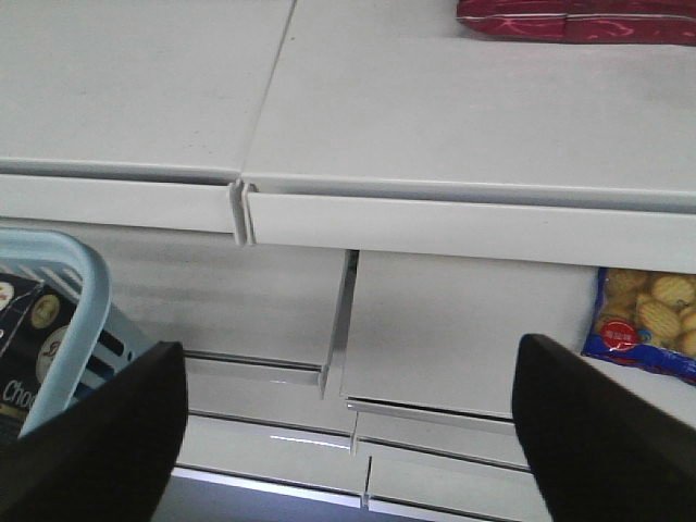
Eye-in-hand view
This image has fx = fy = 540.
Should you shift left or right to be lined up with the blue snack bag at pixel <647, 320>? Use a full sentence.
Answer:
With the gripper as reference, the blue snack bag at pixel <647, 320> sits to the right.
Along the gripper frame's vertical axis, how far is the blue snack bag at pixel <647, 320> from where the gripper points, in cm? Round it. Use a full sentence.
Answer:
The up/down move of the end effector in its own frame that lines it up with the blue snack bag at pixel <647, 320> is 16 cm down.
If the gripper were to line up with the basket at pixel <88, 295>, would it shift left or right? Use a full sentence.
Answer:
In this image, the basket at pixel <88, 295> sits on the gripper's left.
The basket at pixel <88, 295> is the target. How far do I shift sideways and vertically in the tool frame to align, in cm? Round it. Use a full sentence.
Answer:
The alignment correction needed for the basket at pixel <88, 295> in gripper coordinates is 14 cm left and 6 cm down.
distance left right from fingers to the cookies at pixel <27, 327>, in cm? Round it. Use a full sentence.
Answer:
The lateral move that lines the hand up with the cookies at pixel <27, 327> is 17 cm left.
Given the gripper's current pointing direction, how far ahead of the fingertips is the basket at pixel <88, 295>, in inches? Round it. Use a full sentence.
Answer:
The approach depth from the fingertips to the basket at pixel <88, 295> is about 7 in.
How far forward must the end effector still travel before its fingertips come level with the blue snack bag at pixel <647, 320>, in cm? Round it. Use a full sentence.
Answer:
Measured along the approach axis, the fingertips are short of the blue snack bag at pixel <647, 320> by 31 cm.
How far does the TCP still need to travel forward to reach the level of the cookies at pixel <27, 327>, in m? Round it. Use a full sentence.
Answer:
The along-axis distance from the fingertips to the cookies at pixel <27, 327> works out to 0.16 m.
